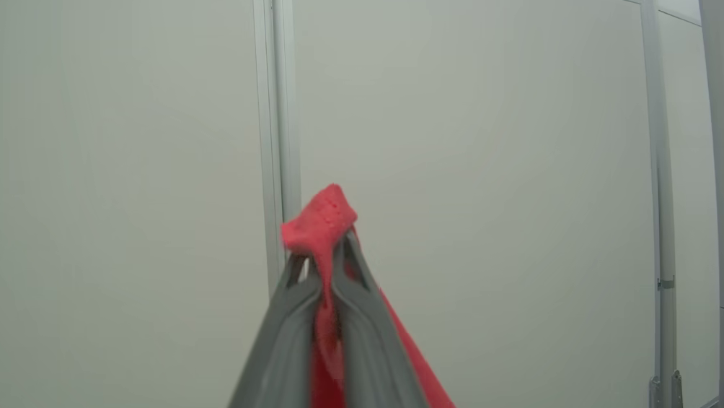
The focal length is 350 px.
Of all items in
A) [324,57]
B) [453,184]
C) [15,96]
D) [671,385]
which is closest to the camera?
[15,96]

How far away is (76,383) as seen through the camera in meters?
0.45

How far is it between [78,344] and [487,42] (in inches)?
35.02

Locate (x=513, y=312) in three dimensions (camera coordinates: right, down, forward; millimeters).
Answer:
(337, 244, 812)

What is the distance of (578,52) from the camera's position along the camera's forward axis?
808 millimetres

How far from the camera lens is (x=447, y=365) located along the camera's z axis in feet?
2.43

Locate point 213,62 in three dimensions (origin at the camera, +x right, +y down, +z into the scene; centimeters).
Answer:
(-23.6, -22.5, 54.6)

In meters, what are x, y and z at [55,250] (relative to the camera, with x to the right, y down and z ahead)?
(-0.428, 0.064, 0.447)

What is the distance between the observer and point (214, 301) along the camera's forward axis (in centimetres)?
54.6

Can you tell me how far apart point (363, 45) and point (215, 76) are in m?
0.27

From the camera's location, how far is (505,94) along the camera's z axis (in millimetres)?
769

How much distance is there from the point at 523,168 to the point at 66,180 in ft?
2.78

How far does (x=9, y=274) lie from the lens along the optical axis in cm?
42.1

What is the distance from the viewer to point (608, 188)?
0.86m

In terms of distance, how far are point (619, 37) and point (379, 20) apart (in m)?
0.60

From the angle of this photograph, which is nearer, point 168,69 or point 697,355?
point 168,69

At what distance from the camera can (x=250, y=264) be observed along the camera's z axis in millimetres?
574

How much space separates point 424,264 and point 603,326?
1.859 feet

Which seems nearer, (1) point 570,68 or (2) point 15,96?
(2) point 15,96

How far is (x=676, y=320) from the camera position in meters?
0.90

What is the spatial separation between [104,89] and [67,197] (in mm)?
164

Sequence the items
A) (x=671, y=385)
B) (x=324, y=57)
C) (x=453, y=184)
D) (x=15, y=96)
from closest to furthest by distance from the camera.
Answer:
(x=15, y=96), (x=324, y=57), (x=453, y=184), (x=671, y=385)
